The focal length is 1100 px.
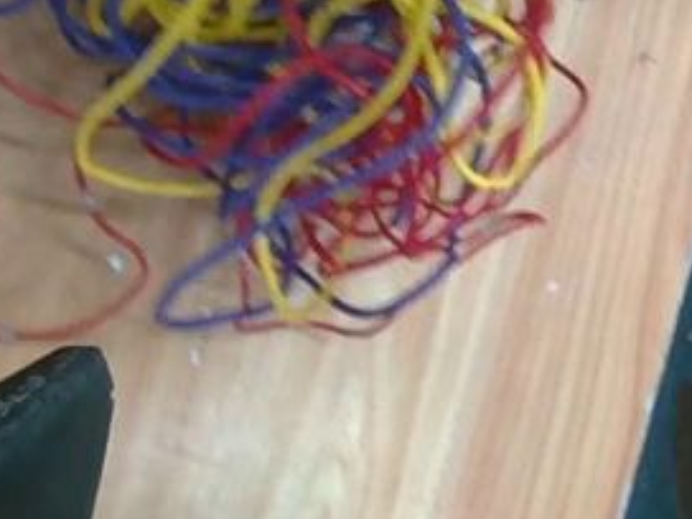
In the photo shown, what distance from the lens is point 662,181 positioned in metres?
0.270

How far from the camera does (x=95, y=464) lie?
14.6cm

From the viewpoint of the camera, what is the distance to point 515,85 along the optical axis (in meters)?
0.248

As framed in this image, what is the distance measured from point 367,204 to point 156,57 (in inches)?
2.25

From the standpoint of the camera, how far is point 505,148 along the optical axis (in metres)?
0.249

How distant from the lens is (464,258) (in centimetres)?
25.2

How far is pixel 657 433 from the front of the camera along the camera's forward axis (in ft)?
0.922

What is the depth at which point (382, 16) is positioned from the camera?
0.687 feet

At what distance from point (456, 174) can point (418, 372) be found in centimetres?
4.6

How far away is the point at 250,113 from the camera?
205 millimetres

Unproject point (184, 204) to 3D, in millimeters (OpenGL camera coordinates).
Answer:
(-33, 11, -227)

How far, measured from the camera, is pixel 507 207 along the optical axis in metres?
0.254

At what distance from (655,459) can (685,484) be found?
15.5 centimetres

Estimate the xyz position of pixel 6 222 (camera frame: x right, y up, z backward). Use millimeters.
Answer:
(-65, 7, -215)

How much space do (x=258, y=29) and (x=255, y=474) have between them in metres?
0.095

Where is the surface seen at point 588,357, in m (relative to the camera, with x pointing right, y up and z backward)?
(0.060, -0.024, -0.267)
